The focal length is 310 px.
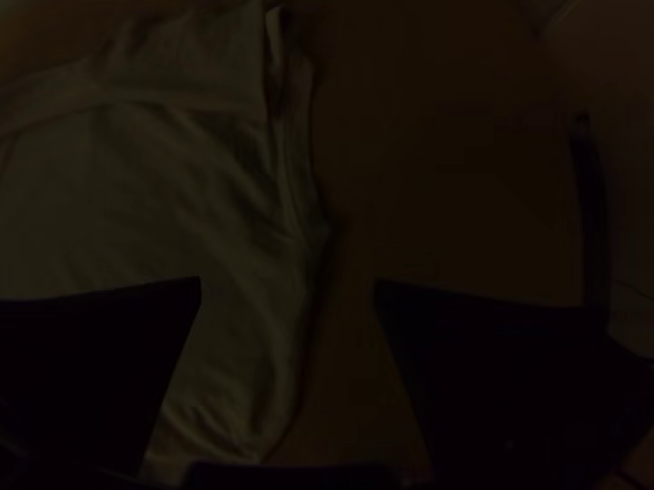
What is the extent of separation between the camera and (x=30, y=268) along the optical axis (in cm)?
21.4

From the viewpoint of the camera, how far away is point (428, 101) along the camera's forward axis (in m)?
0.260

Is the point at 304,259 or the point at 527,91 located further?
the point at 527,91

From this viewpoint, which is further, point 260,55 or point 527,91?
point 527,91

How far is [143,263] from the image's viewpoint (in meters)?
0.228

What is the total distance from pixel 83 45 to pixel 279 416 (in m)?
0.456

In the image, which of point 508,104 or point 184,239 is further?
point 508,104

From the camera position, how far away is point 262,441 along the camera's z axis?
232 millimetres

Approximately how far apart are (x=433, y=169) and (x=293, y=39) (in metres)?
0.178

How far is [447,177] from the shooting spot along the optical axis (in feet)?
0.845

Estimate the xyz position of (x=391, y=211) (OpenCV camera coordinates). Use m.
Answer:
(0.053, -0.026, 0.252)

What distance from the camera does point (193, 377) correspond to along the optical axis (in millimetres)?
228

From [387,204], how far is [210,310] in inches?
6.53

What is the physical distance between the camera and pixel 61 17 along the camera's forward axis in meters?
0.225

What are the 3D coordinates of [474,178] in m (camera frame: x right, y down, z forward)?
(0.137, -0.057, 0.260)

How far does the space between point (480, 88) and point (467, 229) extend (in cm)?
15.0

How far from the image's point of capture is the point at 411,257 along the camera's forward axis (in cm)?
25.1

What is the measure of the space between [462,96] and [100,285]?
0.386 m

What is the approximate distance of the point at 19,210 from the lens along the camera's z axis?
8.41 inches

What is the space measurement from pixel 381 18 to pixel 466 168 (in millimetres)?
179

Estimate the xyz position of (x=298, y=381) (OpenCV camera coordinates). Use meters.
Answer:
(-0.020, 0.111, 0.235)
